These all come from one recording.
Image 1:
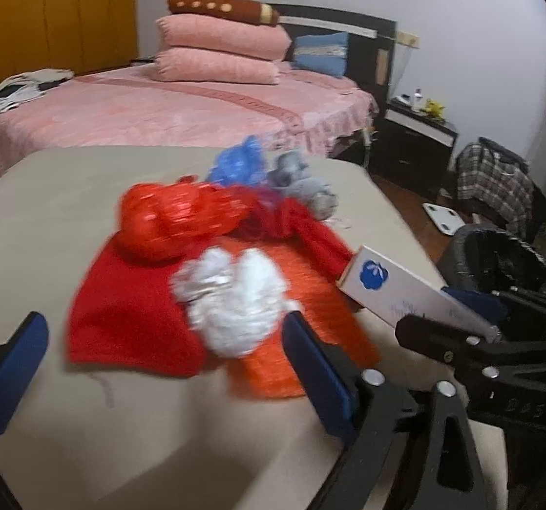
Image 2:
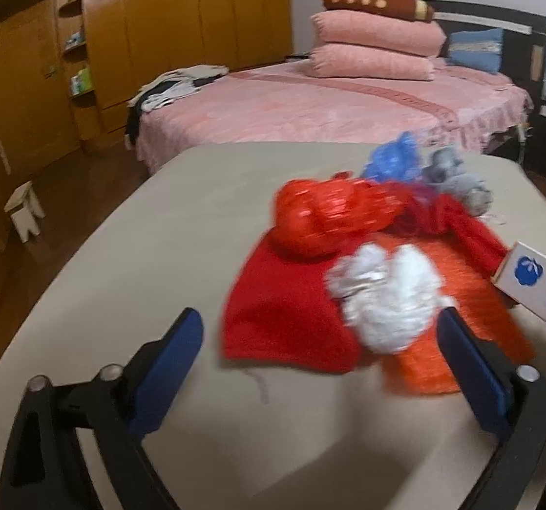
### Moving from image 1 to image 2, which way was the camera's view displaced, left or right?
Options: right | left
left

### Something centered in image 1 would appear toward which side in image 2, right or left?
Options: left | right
right

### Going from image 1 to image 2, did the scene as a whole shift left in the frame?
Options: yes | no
no

